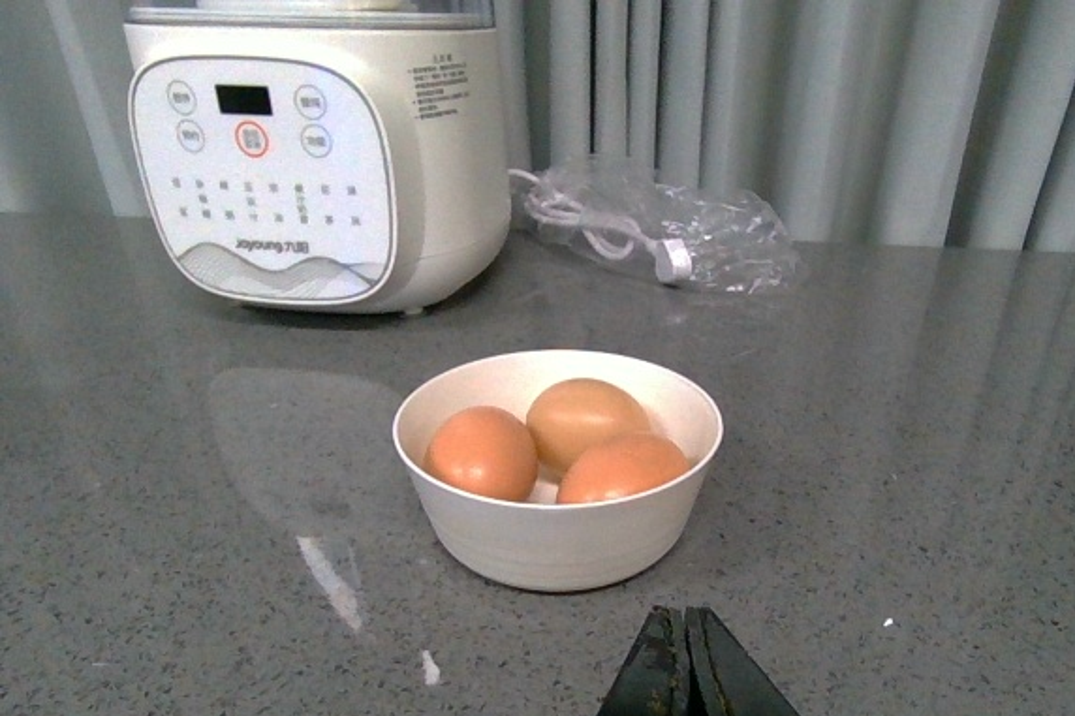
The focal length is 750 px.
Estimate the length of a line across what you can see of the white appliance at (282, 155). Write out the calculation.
Real size ≈ 21.8 cm
Edges: (138, 155), (504, 155)
Size in the image = 504 − 138 = 366 px
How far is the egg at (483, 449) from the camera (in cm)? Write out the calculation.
Real size ≈ 3.9 cm
Edges: (435, 433), (537, 467)
Size in the image = √((537 − 435)² + (467 − 433)²) = 108 px
Depth = focal length × real size ÷ size in the image = 750 × 3.9 ÷ 108 = 27.1 cm
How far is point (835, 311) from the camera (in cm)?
52.7
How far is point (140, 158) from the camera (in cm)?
41.9
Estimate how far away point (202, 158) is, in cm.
41.1
